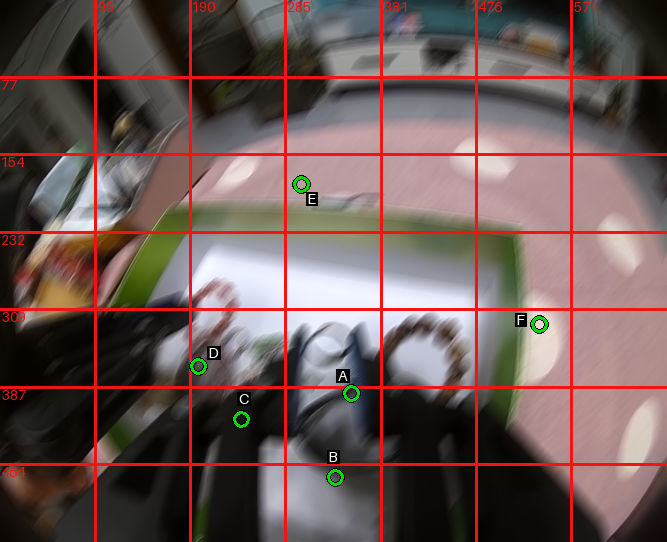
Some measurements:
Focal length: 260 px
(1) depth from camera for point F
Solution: Roughly 13.8 centimeters from the viewpoint.
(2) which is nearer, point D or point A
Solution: Point A is closest.
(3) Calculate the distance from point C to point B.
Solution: I get 11.5 centimeters.
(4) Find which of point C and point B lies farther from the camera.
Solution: Point B lies farther out.
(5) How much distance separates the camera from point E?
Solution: Depth: 28.1 centimeters.
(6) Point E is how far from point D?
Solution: ~21.8 centimeters
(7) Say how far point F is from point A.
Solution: Just about 14.4 centimeters.
